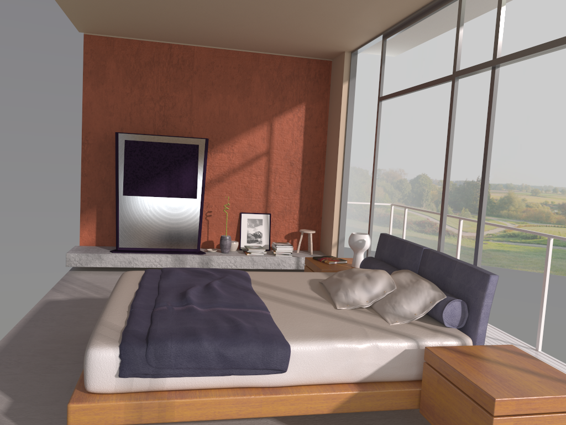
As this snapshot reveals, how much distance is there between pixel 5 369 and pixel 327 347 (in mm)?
2331

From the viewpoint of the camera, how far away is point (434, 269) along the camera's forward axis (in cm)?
360

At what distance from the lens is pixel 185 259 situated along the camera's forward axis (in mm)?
6588

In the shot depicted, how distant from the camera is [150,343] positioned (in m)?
2.52

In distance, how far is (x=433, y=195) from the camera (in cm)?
2276

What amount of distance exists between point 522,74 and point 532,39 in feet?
4.88

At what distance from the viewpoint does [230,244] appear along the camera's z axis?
22.6ft

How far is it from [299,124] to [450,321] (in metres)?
4.74

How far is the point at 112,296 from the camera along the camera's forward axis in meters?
3.39

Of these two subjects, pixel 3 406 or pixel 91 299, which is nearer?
pixel 3 406

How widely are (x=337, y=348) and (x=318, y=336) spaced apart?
13 centimetres

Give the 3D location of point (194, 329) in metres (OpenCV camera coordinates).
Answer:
(-0.48, 0.64, 2.70)

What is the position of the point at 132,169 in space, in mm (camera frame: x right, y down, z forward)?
(-1991, -573, 6478)

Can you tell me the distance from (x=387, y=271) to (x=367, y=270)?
24 centimetres

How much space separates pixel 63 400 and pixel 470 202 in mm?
21435

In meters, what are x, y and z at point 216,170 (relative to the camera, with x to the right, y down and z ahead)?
(-0.97, -0.61, 7.13)

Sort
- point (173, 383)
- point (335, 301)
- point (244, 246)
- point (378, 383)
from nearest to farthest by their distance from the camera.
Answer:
point (173, 383) < point (378, 383) < point (335, 301) < point (244, 246)

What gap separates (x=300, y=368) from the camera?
107 inches

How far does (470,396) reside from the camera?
7.63ft

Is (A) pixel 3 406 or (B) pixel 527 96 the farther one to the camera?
(B) pixel 527 96

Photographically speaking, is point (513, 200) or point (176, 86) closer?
point (176, 86)

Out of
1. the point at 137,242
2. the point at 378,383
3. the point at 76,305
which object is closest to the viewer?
the point at 378,383

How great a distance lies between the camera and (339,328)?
9.75ft
